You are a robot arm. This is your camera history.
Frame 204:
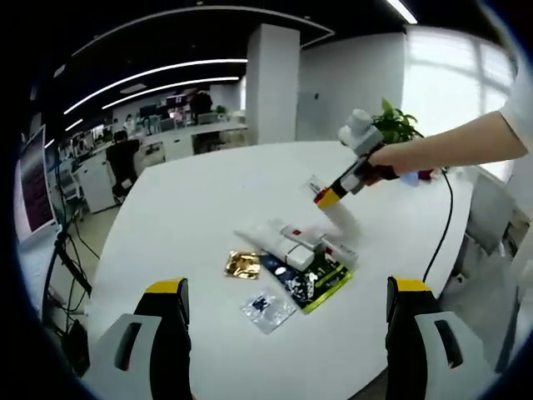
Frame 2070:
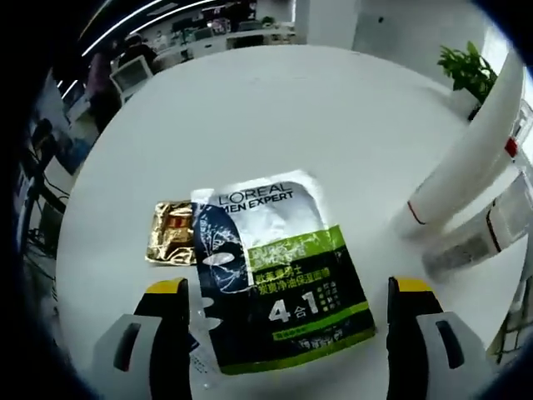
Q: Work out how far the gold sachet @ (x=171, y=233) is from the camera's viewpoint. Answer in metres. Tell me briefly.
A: Around 0.133 m.
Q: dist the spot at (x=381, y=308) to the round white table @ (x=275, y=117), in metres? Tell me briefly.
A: Close to 0.245 m.
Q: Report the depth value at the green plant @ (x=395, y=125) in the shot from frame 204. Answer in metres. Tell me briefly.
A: Looks like 0.776 m.
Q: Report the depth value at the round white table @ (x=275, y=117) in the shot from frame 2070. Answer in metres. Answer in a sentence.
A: It's roughly 0.216 m from the lens.
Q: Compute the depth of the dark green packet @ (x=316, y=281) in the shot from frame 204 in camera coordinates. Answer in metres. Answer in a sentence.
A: I'd estimate 0.276 m.
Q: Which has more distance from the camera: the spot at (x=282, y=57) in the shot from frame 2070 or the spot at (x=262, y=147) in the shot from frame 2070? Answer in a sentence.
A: The spot at (x=282, y=57) in the shot from frame 2070 is deeper.
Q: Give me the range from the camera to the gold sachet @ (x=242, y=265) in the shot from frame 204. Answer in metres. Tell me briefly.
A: About 0.306 m from the camera.
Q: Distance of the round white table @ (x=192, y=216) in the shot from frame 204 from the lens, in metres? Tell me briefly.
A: Approximately 0.427 m.
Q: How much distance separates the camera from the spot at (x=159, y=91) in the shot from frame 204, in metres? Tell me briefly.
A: Around 3.486 m.
